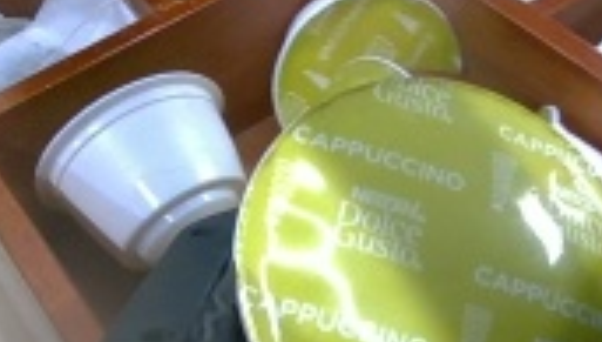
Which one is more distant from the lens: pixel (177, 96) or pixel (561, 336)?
pixel (177, 96)
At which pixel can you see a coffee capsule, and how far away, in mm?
(441, 280), 81 mm
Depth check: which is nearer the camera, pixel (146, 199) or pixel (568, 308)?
pixel (568, 308)
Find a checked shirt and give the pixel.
No checked shirt in this image.
